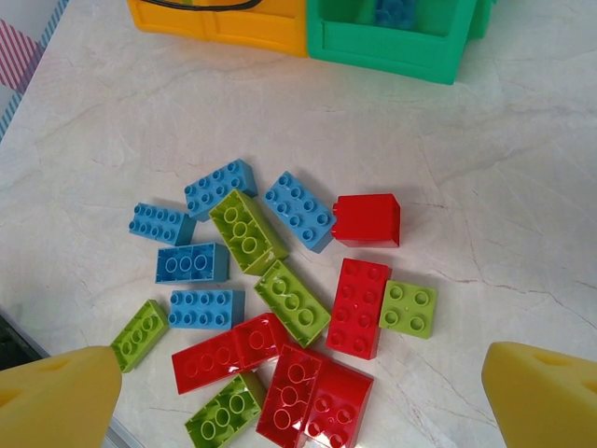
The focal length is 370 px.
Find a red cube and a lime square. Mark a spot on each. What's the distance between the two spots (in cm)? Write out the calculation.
Red cube: pixel (367, 220), depth ≈ 24.8 cm
Lime square: pixel (408, 307), depth ≈ 23.5 cm
Difference in the image plane ≈ 6.1 cm
Depth difference = 24.8 − 23.5 = 1.3 cm
Straight-line distance = √(difference in the image plane² + depth difference²) = √(6.1² + 1.3²) = 6.2 cm
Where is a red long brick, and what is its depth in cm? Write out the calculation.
Pixel: (359, 306)
Opposite edges: (350, 355), (366, 261)
Span in pixels = √((366 − 350)² + (355 − 261)²) = 95 px
Real span ≈ 6.4 cm
Depth = focal length × real span / span in pixels = 370 × 6.4 / 95 = 24.9 cm
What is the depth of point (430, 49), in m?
0.245
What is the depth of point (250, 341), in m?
0.272
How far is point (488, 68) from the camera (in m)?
0.268
